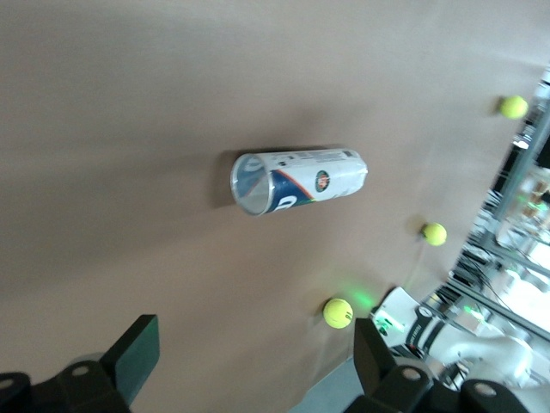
Judging by eye, the surface at (412, 247) is 1047mm from the camera.
In this image, the depth of the surface at (324, 86) is roughly 473mm.
The surface at (249, 292) is at a depth of 562mm.
